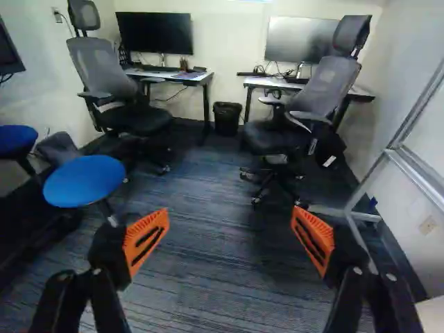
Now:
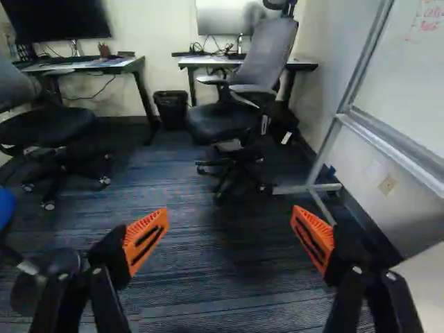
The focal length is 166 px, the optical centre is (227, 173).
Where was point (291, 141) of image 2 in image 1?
[334, 165]
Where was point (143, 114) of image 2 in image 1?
[202, 119]
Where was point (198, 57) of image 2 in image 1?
[260, 78]
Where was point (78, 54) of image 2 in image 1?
[163, 65]
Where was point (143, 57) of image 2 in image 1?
[213, 73]
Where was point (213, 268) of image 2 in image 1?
[244, 260]
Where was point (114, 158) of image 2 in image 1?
[174, 151]
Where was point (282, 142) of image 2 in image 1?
[324, 164]
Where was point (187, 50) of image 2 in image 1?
[251, 71]
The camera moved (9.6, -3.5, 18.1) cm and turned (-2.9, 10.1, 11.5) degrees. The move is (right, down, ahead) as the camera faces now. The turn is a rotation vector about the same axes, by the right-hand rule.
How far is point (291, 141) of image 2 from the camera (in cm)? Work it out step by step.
Match in image 1: (334, 165)
Lens distortion: small
With the camera's turn undone = (334, 165) rotated by (2.9, -10.1, -11.5) degrees = (293, 141)
Disparity in x = 293 − 291 = 2 px, too small to triangulate
Estimated depth ≈ 182.8 cm
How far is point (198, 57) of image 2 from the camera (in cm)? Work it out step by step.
Match in image 1: (260, 78)
Lens distortion: small
With the camera's turn undone = (260, 78) rotated by (2.9, -10.1, -11.5) degrees = (210, 66)
Disparity in x = 210 − 198 = 12 px
Pixels from centre = 210 − 227 = -17 px
Depth = (focal length × move right − pixels from centre × move ahead) ÷ disparity = (166 × 9.6 − (-17) × 18.1) ÷ 12 = (1593.6 − (-307.7)) ÷ 12 = 1901.3 ÷ 12 = 158.4 cm
